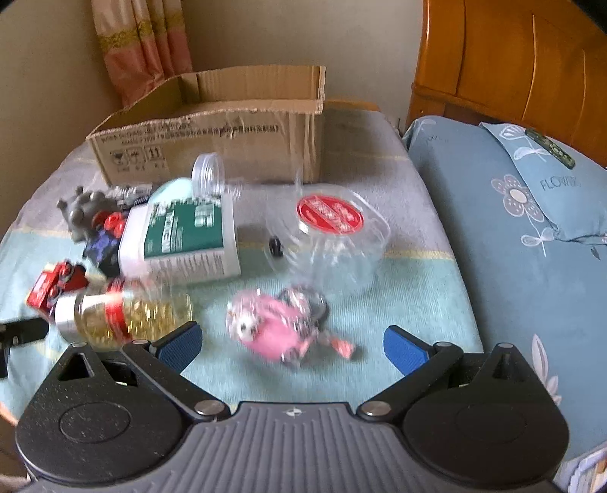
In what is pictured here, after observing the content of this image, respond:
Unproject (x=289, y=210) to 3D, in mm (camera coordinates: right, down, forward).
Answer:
(-3, -32, 181)

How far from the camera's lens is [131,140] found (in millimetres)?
234

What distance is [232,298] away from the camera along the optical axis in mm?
194

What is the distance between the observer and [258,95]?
1.359 feet

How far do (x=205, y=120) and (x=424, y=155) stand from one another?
55.4 centimetres

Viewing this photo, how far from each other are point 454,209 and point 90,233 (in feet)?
1.707

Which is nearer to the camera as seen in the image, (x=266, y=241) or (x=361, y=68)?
(x=266, y=241)

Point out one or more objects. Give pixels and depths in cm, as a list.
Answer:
- red lid sticker [330,214]: 18.1 cm
- blurred pink toy [271,334]: 15.5 cm
- open cardboard box [227,132]: 23.0 cm
- green label [182,238]: 17.4 cm
- light-blue blanket [410,280]: 20.1 cm

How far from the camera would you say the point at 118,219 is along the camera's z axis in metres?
0.211

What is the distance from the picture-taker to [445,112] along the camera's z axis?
653 millimetres

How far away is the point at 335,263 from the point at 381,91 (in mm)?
912

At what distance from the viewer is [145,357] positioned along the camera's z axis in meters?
0.076

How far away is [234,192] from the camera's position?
26.6 centimetres

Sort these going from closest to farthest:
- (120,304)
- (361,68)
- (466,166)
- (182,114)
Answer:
(120,304) < (182,114) < (466,166) < (361,68)

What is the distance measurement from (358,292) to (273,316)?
69mm

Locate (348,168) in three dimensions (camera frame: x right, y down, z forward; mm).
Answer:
(60, -101, 296)

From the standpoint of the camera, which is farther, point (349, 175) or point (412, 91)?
point (412, 91)

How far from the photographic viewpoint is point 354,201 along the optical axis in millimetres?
196
